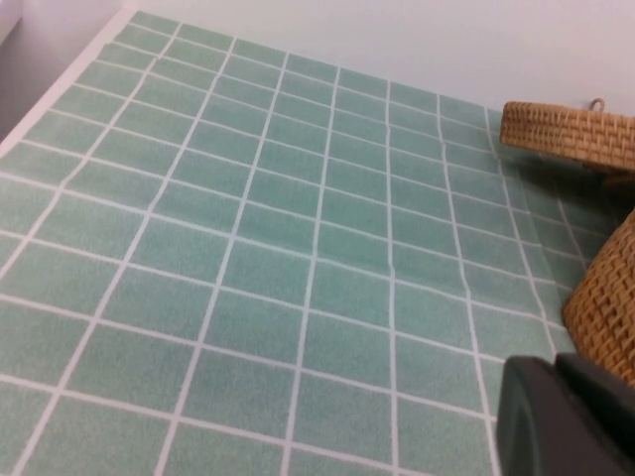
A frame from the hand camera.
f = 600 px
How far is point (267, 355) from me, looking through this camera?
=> 0.325 m
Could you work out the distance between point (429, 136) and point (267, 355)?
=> 0.355 m
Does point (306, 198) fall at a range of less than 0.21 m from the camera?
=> no
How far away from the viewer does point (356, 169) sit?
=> 0.507 m
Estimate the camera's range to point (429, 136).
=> 0.602 m
